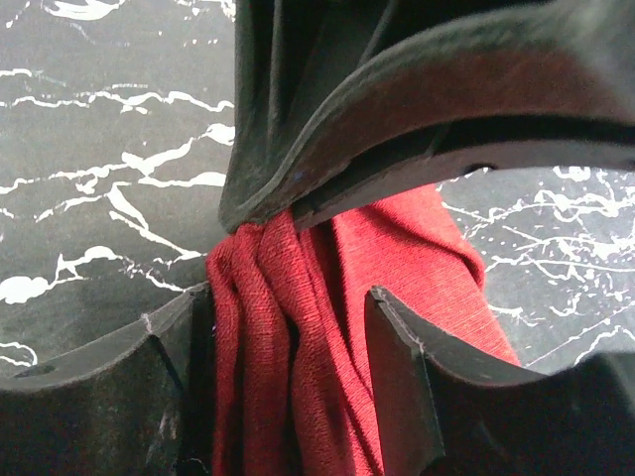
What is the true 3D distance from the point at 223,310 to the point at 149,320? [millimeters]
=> 23 millimeters
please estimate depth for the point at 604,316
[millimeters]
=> 294 millimeters
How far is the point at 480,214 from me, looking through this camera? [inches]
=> 10.9 inches
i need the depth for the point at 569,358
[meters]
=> 0.254 meters
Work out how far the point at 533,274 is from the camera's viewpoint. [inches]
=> 10.8 inches
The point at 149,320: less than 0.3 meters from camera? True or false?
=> True
